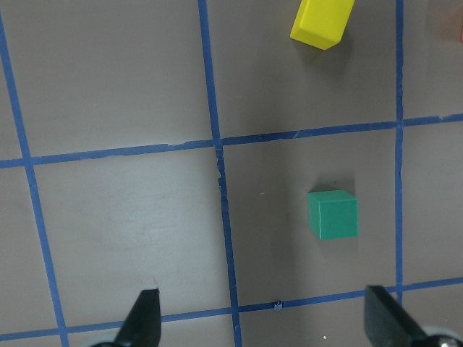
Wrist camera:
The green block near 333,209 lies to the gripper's right.
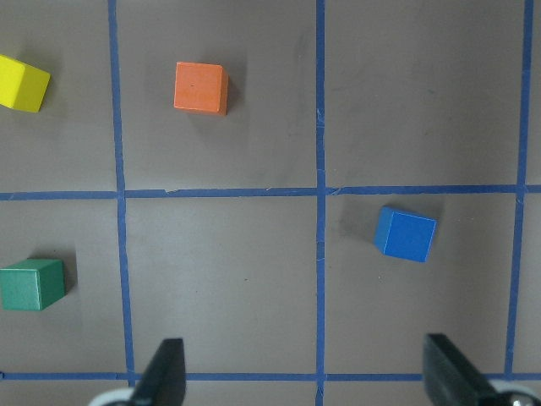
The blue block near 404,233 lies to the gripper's right.
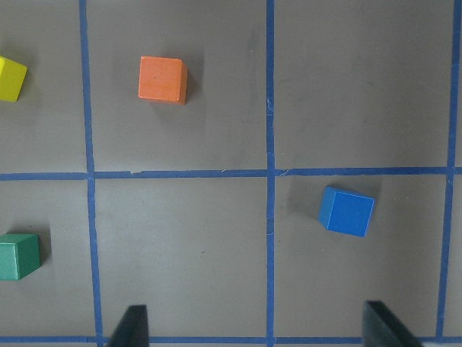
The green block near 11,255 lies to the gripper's left.
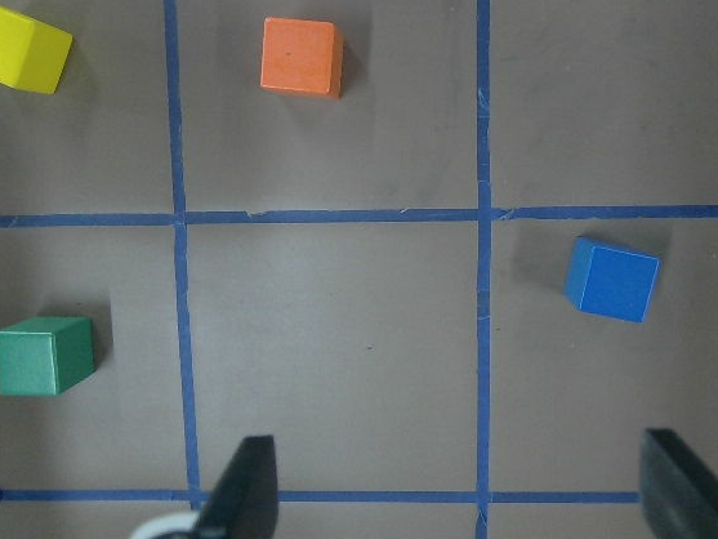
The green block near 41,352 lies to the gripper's left.
